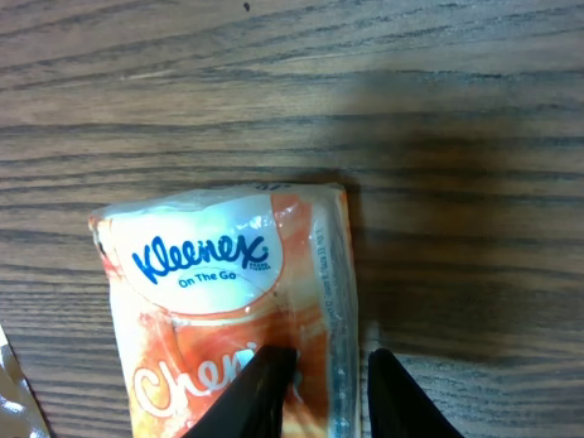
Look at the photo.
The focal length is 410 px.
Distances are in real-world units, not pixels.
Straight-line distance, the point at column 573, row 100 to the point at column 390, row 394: 70 mm.
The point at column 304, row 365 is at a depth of 91 mm.
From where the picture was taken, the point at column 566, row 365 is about 91 mm away.
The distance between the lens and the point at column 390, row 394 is 69 mm.
